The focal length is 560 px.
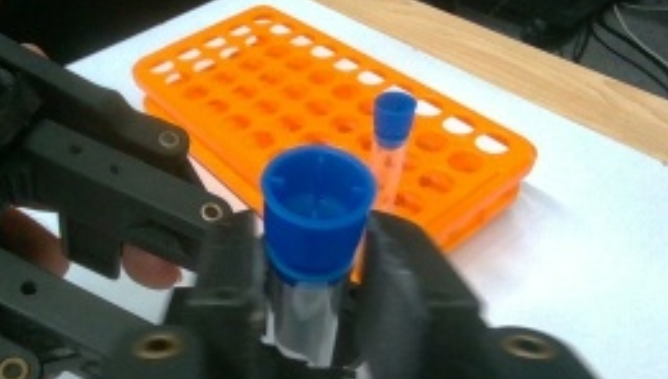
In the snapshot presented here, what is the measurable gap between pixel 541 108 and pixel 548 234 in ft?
0.392

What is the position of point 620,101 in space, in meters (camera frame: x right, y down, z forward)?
(0.212, -0.065, 0.457)

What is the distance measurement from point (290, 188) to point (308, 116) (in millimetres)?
263

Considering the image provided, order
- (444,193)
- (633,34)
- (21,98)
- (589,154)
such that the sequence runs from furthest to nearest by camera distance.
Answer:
(633,34) > (589,154) > (444,193) > (21,98)

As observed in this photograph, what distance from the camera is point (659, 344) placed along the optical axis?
0.923 ft

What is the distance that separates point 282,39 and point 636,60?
151.1 centimetres

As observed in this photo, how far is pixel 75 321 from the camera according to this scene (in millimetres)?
94

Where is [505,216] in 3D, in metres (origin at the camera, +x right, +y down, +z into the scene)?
(0.098, 0.016, 0.341)

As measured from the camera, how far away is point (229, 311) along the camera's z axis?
6.5 centimetres

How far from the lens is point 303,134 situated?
0.322m

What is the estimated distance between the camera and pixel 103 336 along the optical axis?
9.4cm

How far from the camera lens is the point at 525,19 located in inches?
63.26

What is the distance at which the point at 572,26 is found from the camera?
167.7 cm

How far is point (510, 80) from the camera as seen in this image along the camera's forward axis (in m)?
0.477

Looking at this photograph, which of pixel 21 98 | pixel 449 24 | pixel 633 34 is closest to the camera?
pixel 21 98

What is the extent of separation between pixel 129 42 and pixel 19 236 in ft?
1.313

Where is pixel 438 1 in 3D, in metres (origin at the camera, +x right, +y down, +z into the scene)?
(0.272, -0.503, 1.587)

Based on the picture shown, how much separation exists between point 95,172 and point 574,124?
0.356 metres

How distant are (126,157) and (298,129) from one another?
210mm

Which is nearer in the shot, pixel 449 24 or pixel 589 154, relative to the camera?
pixel 589 154

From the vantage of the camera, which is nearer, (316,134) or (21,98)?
(21,98)

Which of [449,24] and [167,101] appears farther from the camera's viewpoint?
[449,24]

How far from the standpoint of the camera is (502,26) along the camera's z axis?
63.10 inches
